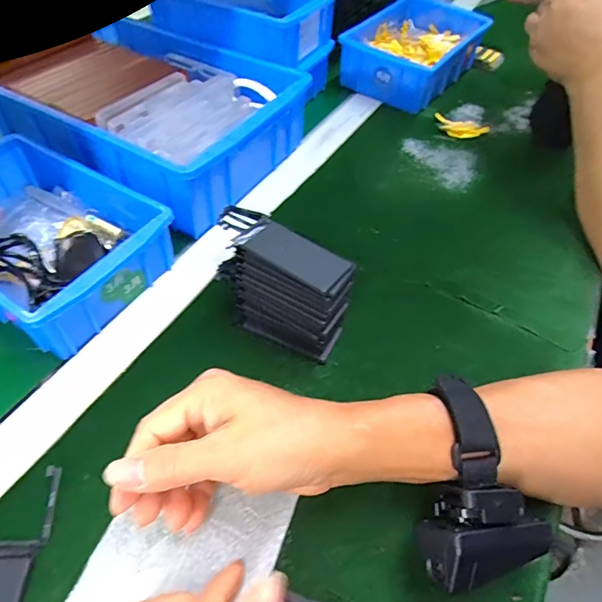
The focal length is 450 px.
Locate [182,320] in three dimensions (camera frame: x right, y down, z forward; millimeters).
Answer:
(-98, 16, 370)

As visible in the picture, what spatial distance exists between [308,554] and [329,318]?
14.5 cm

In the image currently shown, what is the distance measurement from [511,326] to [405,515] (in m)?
0.183

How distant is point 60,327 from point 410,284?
275mm

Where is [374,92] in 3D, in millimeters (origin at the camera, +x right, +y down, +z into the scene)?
(98, -278, 591)

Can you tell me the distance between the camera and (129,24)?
0.530 m

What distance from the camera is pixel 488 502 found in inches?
9.14

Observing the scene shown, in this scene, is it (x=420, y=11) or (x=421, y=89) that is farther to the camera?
(x=420, y=11)

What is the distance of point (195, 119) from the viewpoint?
1.367ft

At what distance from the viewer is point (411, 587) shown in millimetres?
256

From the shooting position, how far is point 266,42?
18.46 inches

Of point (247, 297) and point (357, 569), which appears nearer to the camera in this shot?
point (357, 569)

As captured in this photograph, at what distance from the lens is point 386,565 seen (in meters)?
0.262

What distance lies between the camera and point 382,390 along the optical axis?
332mm

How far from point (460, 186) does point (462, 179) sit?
1.4cm

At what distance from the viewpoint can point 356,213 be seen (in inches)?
17.98

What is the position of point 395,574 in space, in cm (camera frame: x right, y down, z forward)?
(5.4, 15.6, 26.0)

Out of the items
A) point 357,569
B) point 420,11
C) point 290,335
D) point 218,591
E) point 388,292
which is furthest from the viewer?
point 420,11

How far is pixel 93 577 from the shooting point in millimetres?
253

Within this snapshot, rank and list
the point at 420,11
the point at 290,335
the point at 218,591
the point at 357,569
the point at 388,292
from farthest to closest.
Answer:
the point at 420,11 > the point at 388,292 > the point at 290,335 > the point at 357,569 > the point at 218,591

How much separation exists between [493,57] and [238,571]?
2.406ft

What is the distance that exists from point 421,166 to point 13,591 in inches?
19.62

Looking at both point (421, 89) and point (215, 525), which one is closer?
point (215, 525)
